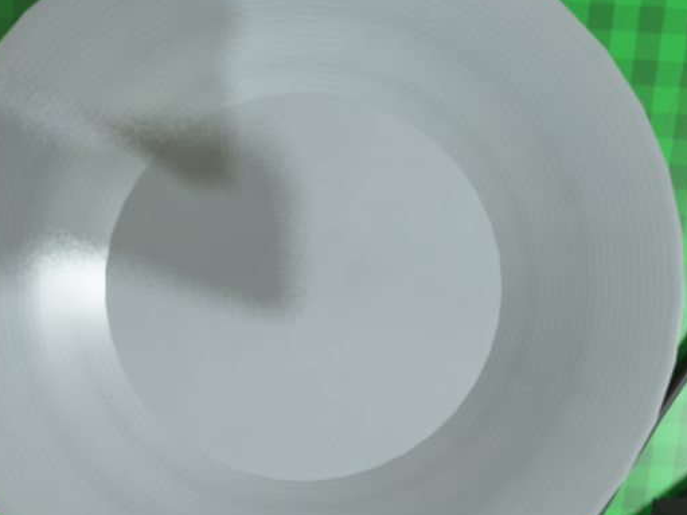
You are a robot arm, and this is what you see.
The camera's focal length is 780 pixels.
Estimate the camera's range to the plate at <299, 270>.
Roughly 18.6 cm from the viewpoint.
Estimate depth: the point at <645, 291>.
Looks like 17.6 cm.
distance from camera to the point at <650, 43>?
Approximately 18.5 cm.
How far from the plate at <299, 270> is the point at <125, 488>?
That's roughly 6.7 cm.
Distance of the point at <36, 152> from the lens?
The depth is 16.8 cm.
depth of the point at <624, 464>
Depth: 18.1 cm.
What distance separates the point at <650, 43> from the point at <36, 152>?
approx 14.2 cm
